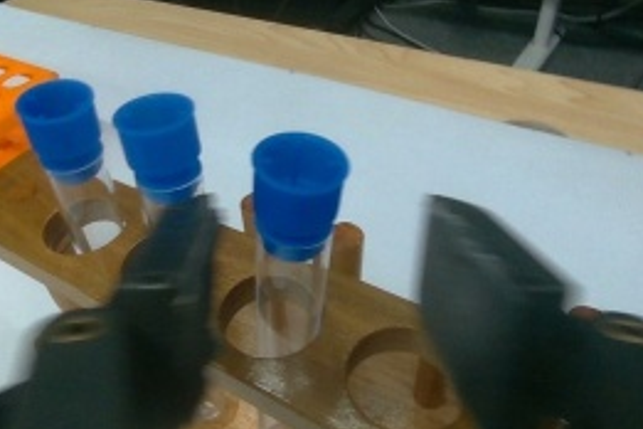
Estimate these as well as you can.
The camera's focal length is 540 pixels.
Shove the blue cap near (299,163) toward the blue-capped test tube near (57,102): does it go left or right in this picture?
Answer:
left
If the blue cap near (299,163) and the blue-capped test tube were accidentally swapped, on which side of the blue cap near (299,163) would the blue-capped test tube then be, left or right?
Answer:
right
